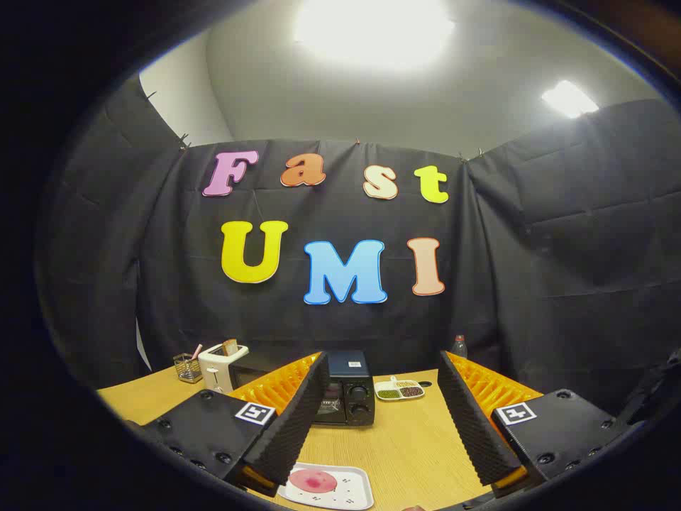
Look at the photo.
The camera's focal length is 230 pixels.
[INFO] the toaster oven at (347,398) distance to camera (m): 0.418
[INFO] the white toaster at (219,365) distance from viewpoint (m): 0.519
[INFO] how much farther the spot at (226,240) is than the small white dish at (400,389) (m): 0.406
